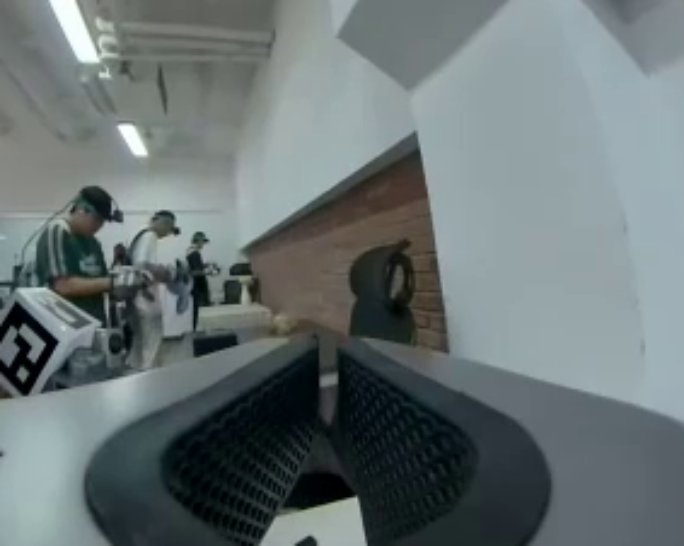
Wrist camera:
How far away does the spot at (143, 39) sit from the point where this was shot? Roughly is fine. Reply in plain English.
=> In camera coordinates, the spot at (143, 39) has a depth of 1.9m.
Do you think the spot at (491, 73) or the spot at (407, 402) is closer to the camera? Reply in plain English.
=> Of the spot at (407, 402) and the spot at (491, 73), the one nearer the lens is the spot at (407, 402).
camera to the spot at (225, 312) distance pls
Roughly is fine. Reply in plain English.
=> In this image, the depth of the spot at (225, 312) is roughly 3.2m.
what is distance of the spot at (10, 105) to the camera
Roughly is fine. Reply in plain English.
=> The distance between the camera and the spot at (10, 105) comes out to 3.3m.
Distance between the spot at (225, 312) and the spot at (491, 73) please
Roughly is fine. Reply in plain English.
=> The actual distance between the spot at (225, 312) and the spot at (491, 73) is close to 3.1m.
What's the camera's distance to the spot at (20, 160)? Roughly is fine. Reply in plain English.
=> The image puts the spot at (20, 160) at a depth of 4.2m.
